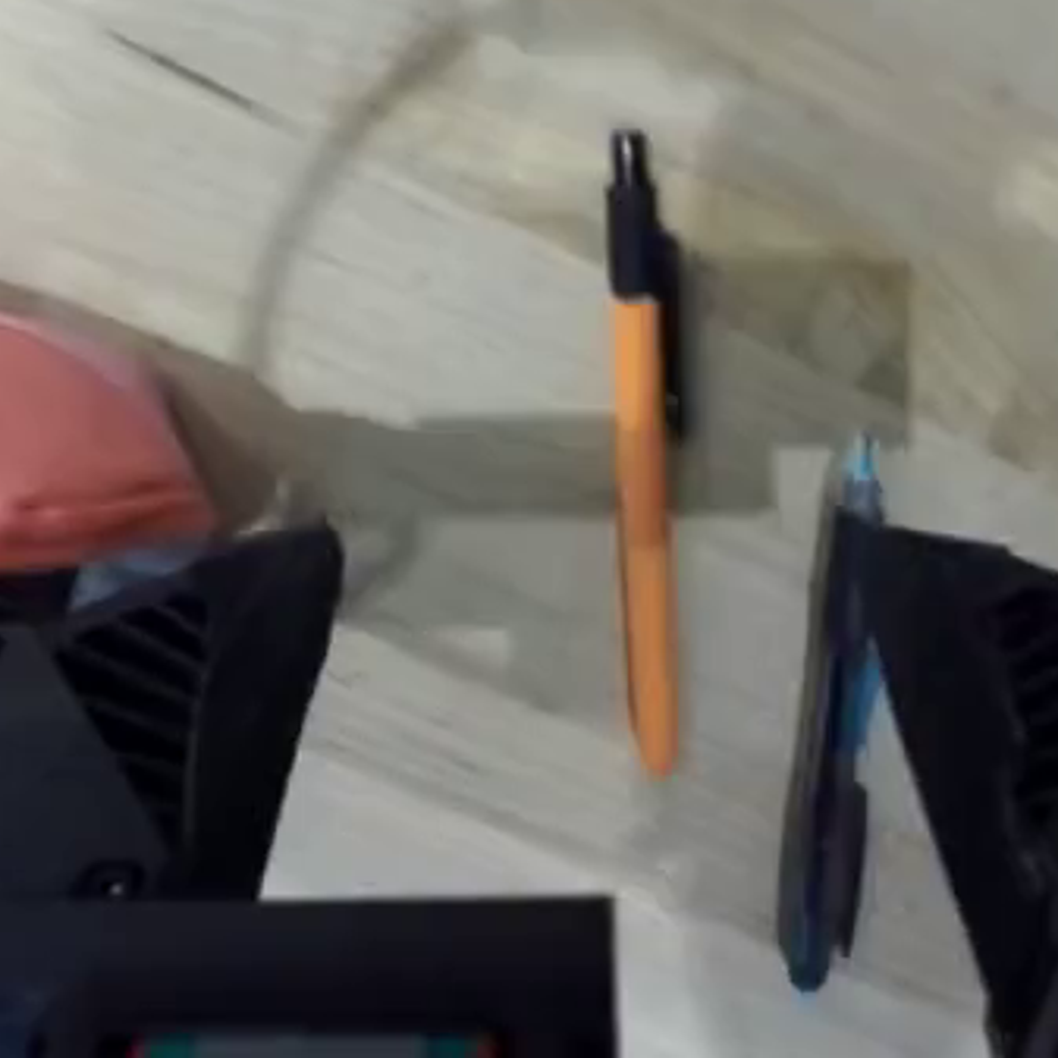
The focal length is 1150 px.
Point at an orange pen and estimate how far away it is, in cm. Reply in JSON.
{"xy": [635, 240], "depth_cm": 22.8}
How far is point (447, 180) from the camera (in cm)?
23.5
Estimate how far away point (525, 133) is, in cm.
23.1
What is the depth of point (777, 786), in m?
0.28
